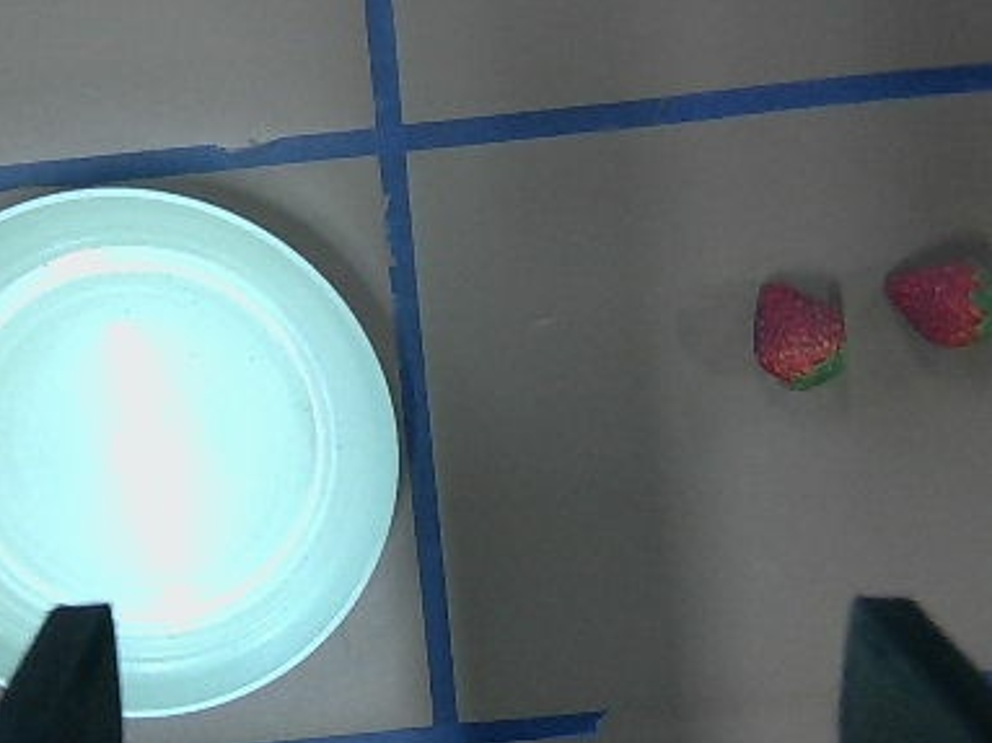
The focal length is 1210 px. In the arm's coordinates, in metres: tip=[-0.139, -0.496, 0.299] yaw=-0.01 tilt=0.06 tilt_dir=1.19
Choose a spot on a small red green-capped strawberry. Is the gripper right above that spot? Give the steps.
Small red green-capped strawberry: at (799, 330)
Where the gripper would land: (422, 330)
Gap right in the picture ≈ 0.133 m
Gap up in the picture ≈ 0.001 m
Picture right, in the arm's axes = (cos(yaw), sin(yaw)) = (cos(-0.01), sin(-0.01)) = (1.000, -0.010)
Picture up, in the arm's axes = (-sin(yaw), cos(yaw)) = (0.010, 1.000)
Move = gap right × picture right + gap up × picture up = 0.133 × (1.000, -0.010) + 0.001 × (0.010, 1.000) = (0.133, 0.000) m
Goal = tip + move = (-0.139, -0.496) + (0.133, 0.000) = (-0.006, -0.496) m
Length of the move = √(0.133² + 0.000²) = 0.133 m
Lined up (within 0.02 m)? 0.133 ≥ 0.02, so no
